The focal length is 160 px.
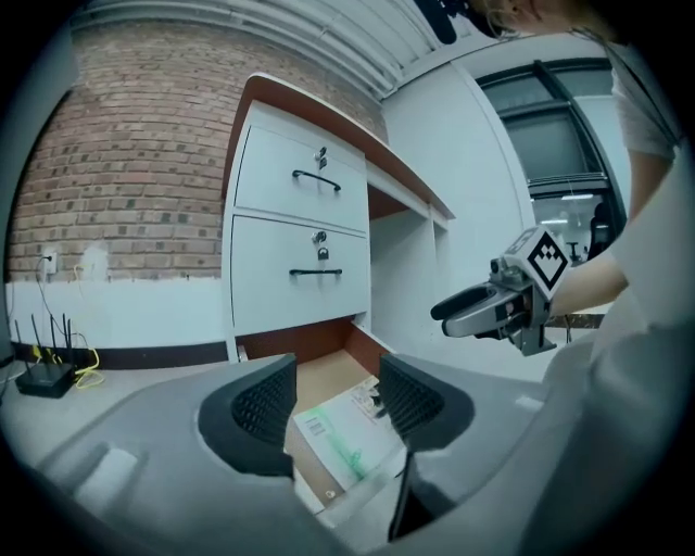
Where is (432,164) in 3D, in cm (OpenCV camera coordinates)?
(82.8, -101.1, 122.7)

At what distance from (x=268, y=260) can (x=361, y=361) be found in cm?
34.3

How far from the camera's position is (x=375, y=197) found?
2.200 ft

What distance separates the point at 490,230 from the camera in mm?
941

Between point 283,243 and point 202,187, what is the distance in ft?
2.236

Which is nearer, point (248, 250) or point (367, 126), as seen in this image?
point (248, 250)

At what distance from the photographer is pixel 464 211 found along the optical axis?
107.6 centimetres

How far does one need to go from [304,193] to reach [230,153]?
1.065 feet

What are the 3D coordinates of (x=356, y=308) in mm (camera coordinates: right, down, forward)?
(34, 83, 382)

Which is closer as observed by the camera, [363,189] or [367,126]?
[363,189]

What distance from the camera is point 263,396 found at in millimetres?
61

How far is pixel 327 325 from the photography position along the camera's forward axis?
397 mm

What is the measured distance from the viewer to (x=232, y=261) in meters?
0.217

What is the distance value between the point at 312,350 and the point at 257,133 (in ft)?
1.593

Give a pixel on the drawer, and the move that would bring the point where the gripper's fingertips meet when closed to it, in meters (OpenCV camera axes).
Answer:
(325, 374), offset (-0.049, 0.187, 0.246)

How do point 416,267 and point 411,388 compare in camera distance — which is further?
point 416,267

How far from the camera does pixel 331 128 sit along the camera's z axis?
0.323 m

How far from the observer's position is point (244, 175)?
22.1 cm
